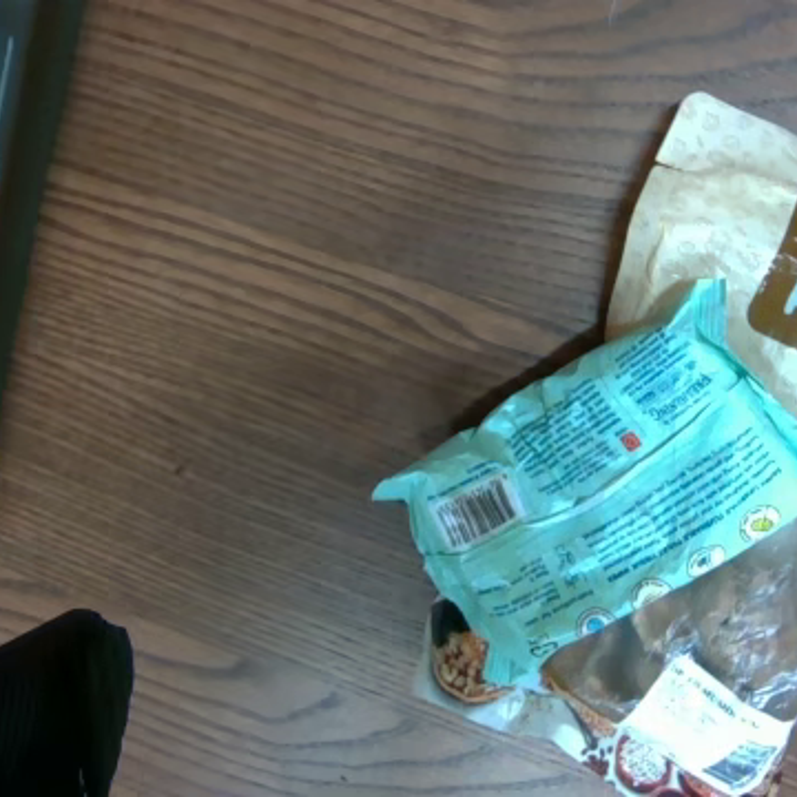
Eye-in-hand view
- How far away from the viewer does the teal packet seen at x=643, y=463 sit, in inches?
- roughly 8.4 in
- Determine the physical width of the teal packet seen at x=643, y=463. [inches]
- roughly 2.9 in
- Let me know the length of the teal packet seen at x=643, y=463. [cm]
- roughly 11.6 cm
